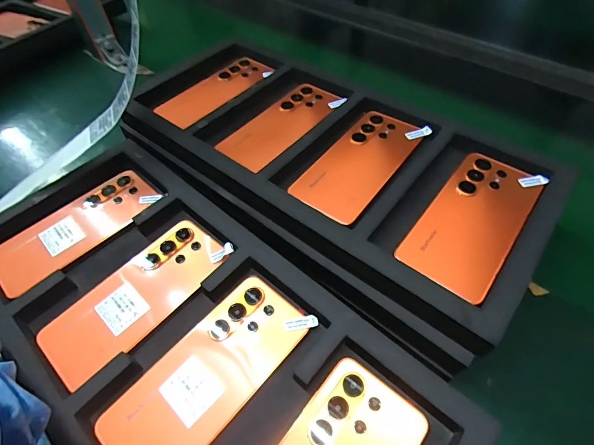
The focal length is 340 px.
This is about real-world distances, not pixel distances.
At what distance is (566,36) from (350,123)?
53.67 inches

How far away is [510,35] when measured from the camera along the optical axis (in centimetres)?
133.9

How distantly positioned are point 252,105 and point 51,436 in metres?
0.37

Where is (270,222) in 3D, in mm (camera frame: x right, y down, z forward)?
(-26, 0, 346)

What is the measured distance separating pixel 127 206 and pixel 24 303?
0.440ft

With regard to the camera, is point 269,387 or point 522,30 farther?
point 522,30

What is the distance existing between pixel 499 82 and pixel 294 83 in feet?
1.44

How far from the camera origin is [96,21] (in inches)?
24.63

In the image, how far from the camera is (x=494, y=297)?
0.880ft

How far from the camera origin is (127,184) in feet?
1.34

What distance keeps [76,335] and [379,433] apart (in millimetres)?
270

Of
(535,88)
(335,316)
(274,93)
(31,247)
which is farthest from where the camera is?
(535,88)

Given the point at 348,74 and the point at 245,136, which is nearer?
the point at 245,136

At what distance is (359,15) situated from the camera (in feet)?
2.65

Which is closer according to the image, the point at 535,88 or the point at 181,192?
the point at 181,192

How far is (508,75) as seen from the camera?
2.112 feet

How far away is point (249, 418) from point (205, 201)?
0.704ft

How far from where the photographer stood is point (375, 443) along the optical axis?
24.7cm

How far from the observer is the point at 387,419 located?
25.5cm

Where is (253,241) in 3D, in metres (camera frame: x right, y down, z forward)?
(-0.042, 0.019, 0.336)

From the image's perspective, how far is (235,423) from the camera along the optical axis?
0.26m

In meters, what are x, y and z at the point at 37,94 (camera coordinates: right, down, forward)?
(-0.456, -0.225, 0.605)

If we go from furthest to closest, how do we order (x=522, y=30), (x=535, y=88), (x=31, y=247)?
(x=522, y=30) > (x=535, y=88) > (x=31, y=247)
